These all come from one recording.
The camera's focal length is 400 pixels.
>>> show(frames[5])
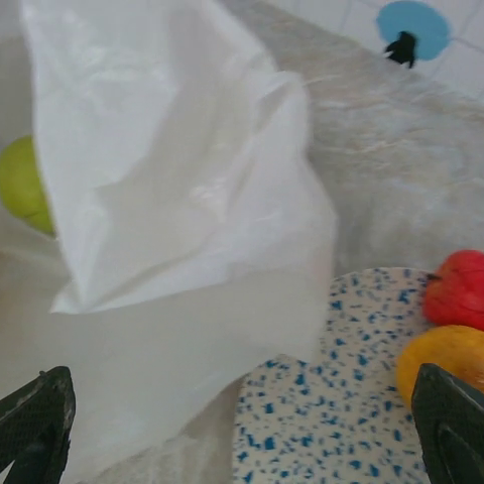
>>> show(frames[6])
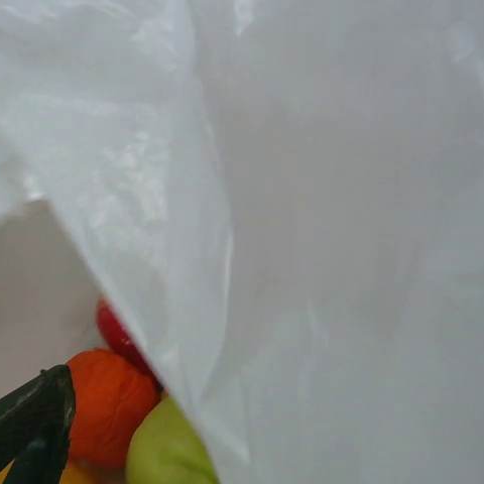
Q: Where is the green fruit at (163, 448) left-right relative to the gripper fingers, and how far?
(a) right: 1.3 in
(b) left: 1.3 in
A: b
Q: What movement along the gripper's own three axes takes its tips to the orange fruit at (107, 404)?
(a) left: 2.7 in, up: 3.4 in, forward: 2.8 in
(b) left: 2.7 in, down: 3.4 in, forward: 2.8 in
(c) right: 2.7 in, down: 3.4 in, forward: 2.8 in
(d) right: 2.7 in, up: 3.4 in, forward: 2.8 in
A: b
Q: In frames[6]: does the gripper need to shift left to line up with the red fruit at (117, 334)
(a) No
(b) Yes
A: b
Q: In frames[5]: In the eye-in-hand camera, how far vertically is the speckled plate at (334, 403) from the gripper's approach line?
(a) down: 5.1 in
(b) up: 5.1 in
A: a
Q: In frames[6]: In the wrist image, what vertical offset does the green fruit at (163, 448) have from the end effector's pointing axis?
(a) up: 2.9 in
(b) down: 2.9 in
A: b
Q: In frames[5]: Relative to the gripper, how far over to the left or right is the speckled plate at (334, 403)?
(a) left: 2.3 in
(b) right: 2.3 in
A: b
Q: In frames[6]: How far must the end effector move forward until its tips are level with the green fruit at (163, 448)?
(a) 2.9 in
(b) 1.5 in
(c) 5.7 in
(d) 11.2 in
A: b
